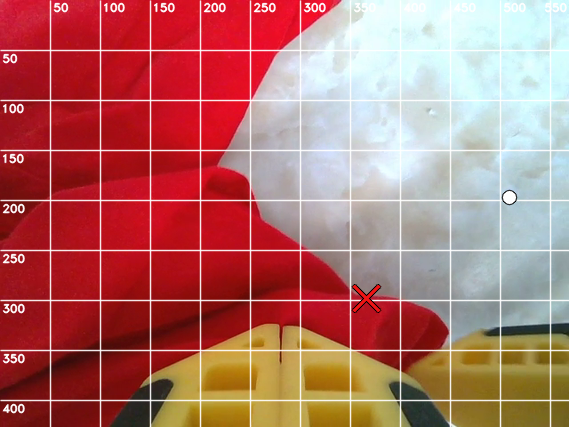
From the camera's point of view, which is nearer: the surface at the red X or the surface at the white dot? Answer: I'd say the surface at the red X.
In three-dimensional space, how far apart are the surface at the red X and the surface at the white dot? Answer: I'd say 0.147m.
